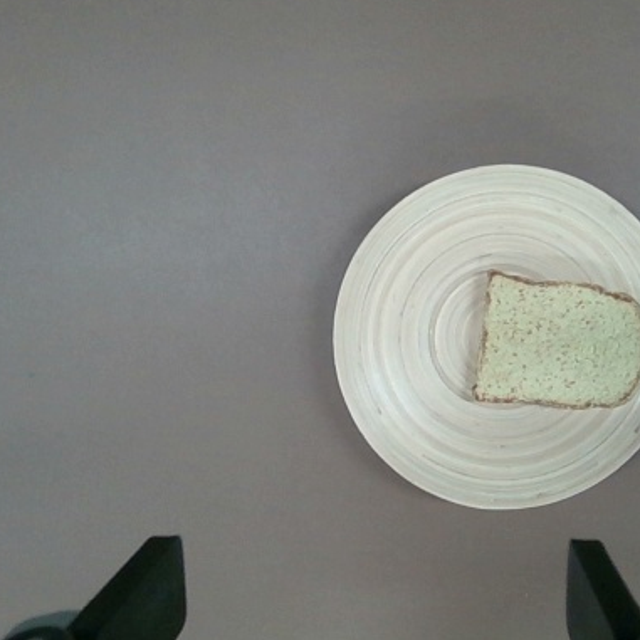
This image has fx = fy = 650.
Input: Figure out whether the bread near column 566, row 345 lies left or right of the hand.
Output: Right.
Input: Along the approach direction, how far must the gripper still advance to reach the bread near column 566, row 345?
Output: Roughly 16.3 inches.
